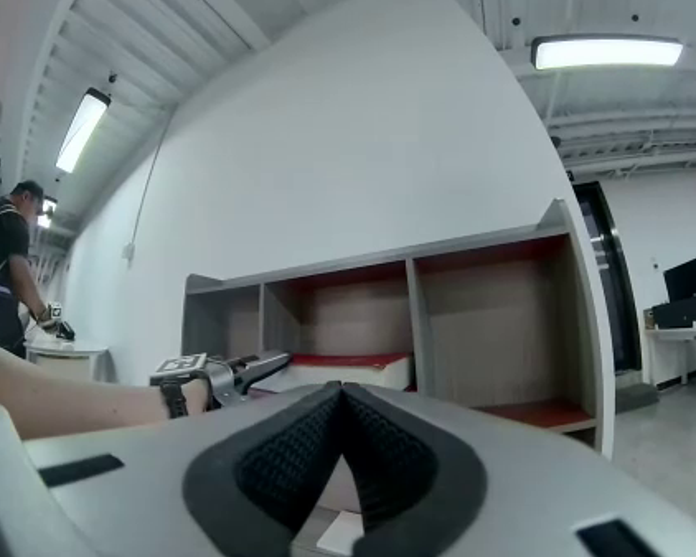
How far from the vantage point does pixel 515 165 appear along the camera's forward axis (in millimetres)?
446

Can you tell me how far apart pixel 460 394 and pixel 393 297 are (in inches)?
8.95

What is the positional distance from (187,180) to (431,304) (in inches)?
46.78

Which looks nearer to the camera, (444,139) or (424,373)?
(424,373)

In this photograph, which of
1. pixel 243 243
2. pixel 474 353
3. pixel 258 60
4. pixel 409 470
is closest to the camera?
pixel 409 470

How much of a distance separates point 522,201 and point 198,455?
0.58 meters

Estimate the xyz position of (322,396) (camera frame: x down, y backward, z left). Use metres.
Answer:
(0.048, -0.096, 0.010)

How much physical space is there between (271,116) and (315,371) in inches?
36.63

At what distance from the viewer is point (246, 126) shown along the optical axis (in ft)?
2.89

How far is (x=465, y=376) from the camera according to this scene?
0.42m

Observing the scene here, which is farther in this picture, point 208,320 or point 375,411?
point 208,320

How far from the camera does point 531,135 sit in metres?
0.44

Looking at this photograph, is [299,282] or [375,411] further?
[299,282]

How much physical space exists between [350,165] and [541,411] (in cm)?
66.0

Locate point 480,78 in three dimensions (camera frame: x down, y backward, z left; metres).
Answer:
(-0.529, -0.506, -0.357)

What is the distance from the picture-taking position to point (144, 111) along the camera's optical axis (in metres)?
1.43

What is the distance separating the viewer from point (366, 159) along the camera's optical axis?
600mm

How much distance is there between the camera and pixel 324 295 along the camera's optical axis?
0.57m

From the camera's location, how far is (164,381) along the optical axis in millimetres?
244

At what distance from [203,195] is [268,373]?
889 mm

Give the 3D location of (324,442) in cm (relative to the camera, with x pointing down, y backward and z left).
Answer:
(6.9, -9.3, 1.0)

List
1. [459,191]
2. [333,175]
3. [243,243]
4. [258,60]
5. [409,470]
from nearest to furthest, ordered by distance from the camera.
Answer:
[409,470], [459,191], [333,175], [243,243], [258,60]

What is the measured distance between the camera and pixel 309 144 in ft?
2.29
